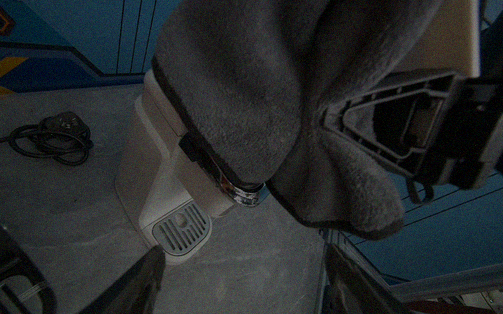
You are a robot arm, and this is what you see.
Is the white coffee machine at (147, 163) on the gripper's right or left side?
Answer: Left for the white coffee machine at (147, 163).
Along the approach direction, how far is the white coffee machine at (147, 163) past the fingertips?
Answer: It's 13.7 cm.
